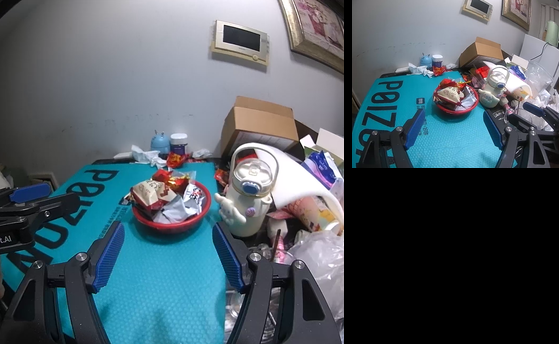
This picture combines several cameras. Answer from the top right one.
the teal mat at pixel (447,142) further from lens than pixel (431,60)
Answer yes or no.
no
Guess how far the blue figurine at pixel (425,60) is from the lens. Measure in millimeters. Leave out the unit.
563
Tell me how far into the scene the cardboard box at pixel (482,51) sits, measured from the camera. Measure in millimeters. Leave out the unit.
508
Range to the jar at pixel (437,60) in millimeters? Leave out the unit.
598
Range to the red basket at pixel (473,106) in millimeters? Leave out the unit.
326
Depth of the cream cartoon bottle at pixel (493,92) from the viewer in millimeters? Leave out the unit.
352
